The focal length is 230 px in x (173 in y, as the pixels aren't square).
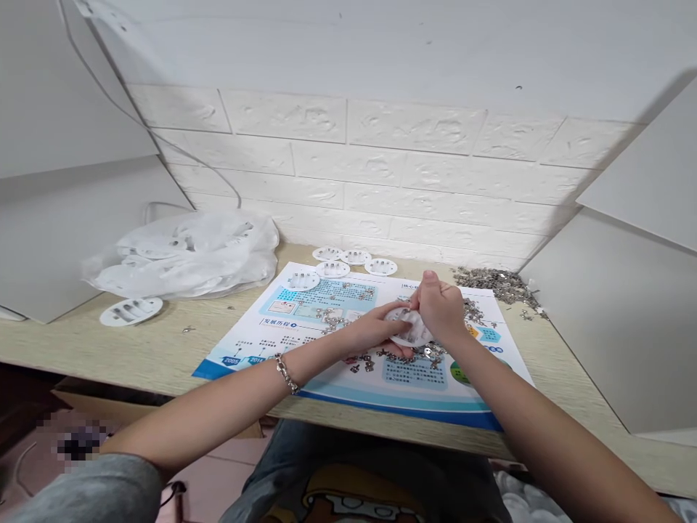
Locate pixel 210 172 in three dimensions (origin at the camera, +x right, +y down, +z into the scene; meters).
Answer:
(-0.278, -0.237, 0.495)

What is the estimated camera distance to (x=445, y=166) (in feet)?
1.220

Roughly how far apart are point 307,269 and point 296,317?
0.464 feet

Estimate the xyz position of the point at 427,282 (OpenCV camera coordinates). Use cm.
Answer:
(9.8, 3.5, 27.9)

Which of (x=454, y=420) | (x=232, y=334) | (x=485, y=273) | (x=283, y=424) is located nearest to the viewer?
(x=454, y=420)

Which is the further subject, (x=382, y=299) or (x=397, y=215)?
(x=397, y=215)

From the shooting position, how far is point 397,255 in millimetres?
547

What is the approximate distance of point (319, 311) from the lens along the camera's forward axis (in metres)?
0.393

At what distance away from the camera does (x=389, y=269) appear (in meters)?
0.491

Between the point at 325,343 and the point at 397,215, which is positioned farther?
the point at 397,215

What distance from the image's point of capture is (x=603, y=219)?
0.321 m

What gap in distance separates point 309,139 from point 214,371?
469 mm

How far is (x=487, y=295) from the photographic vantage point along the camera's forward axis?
0.426 m

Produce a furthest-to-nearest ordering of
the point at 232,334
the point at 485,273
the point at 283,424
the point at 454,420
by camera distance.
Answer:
1. the point at 485,273
2. the point at 283,424
3. the point at 232,334
4. the point at 454,420

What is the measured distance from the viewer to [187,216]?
0.495 m

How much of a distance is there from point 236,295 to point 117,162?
354 millimetres

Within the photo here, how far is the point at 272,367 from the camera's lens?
0.250 m

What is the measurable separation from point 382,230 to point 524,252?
12.38 inches

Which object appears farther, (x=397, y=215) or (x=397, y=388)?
(x=397, y=215)

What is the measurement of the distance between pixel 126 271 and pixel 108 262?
0.305ft

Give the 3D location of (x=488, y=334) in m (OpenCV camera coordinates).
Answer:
(0.229, 0.156, 0.357)

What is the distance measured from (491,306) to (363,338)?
287 mm

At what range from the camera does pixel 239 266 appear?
1.288ft
